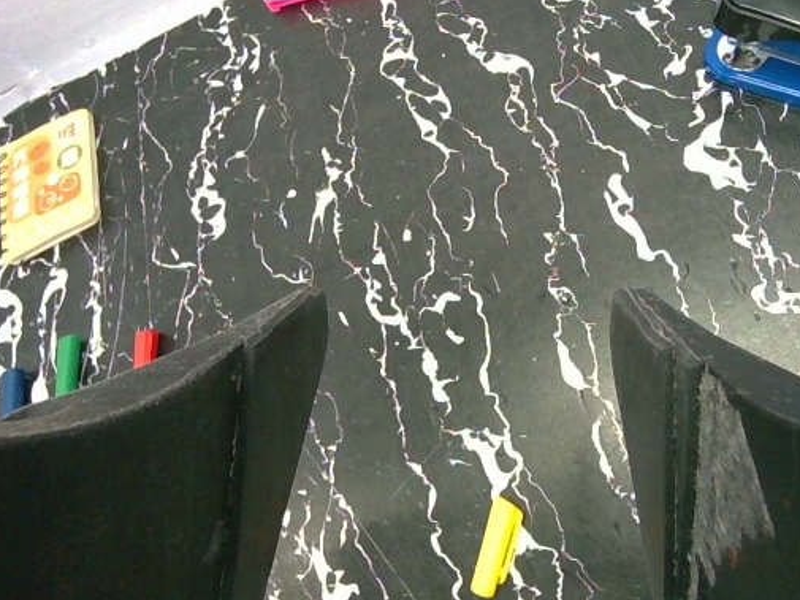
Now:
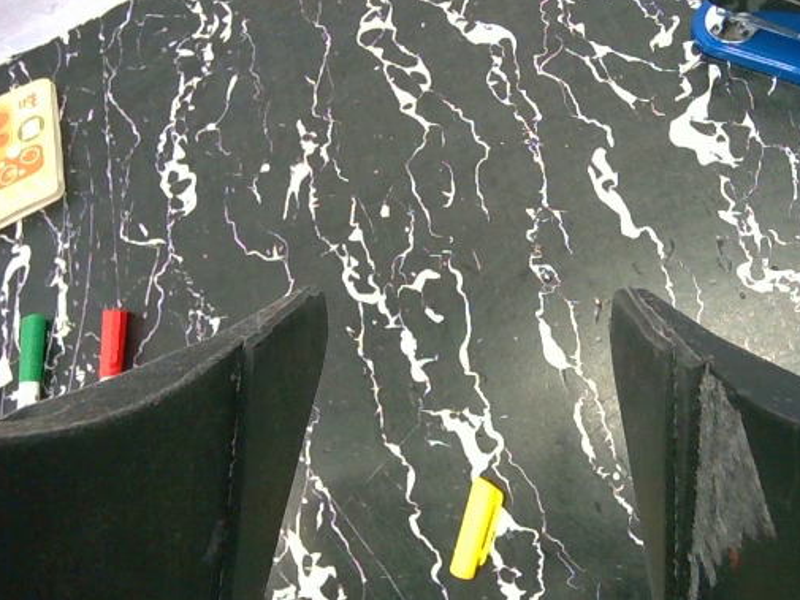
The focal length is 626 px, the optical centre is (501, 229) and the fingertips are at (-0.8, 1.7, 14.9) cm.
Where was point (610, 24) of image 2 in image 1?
[625, 53]
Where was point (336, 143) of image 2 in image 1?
[360, 169]
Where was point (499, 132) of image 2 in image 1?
[518, 158]
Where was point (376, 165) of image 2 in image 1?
[398, 191]
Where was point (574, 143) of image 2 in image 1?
[590, 168]
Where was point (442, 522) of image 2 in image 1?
[463, 540]
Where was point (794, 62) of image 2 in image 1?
out of view
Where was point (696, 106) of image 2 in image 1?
[709, 132]
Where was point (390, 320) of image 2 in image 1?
[412, 341]
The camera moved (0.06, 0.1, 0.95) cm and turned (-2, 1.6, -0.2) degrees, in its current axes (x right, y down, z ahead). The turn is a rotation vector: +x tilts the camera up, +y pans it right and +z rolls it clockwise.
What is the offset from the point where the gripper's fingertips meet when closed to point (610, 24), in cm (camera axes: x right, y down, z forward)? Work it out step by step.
In image 1: (625, 53)
Lens distortion: small
With the camera's turn undone = (625, 53) rotated by (2, -1.6, 0.2) degrees = (609, 31)
Shift in y = 31 - 24 = 7 px, too small to triangulate
Estimated depth ≈ 35.0 cm
Right of the camera = (x - centre x) × depth / focal length = (610 - 501) × 35.0 / 626 = 6.1 cm
Down from the camera = (y - centre y) × depth / focal length = (24 - 229) × 35.0 / 626 = -11.5 cm
Offset = (right, down, depth) - fingertips = (6.1, -11.5, 35.0) - (-0.8, 1.7, 14.9) = (6.9, -13.2, 20.1) cm
Would closing now pinch that exact spot? no
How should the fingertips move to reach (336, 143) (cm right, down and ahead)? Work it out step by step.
In image 1: (360, 169)
Lens distortion: small
With the camera's turn undone = (360, 169) rotated by (2, -1.6, 0.2) degrees = (341, 146)
Shift in x = 341 - 336 = 5 px, too small to triangulate
Estimated depth ≈ 37.4 cm
Right of the camera = (x - centre x) × depth / focal length = (336 - 501) × 37.4 / 626 = -9.9 cm
Down from the camera = (y - centre y) × depth / focal length = (143 - 229) × 37.4 / 626 = -5.1 cm
Offset = (right, down, depth) - fingertips = (-9.9, -5.1, 37.4) - (-0.8, 1.7, 14.9) = (-9.1, -6.8, 22.5) cm
Would closing now pinch that exact spot? no
